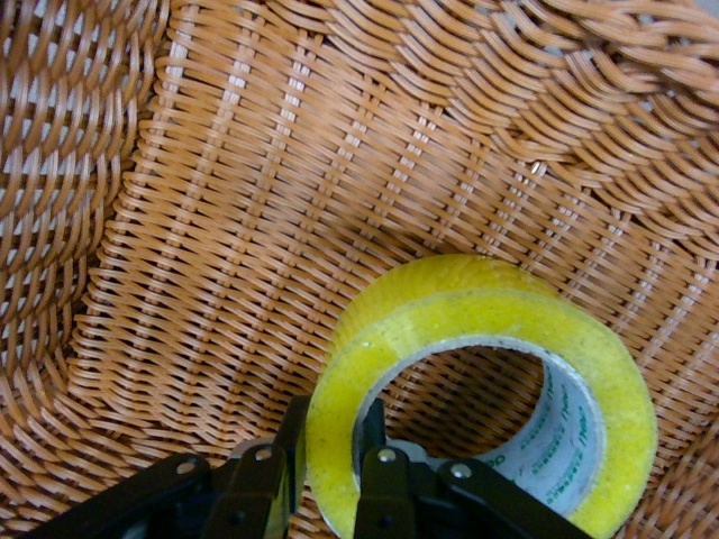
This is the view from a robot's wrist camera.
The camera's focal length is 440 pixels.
1. Give the pixel coordinates of the yellowish tape. Format: JSON
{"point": [483, 320]}
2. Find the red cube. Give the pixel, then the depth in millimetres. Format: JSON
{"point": null, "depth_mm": null}
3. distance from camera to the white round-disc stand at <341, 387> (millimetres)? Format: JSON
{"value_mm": null}
4. For this image, determine the depth of pixel <358, 240>. (in millimetres) Format: JSON
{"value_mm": 173}
5. Do you see a brown wicker basket anywhere? Format: JSON
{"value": true}
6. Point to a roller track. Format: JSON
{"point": null}
7. Camera-to-pixel <310, 138> range (millimetres)? Format: JSON
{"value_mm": 162}
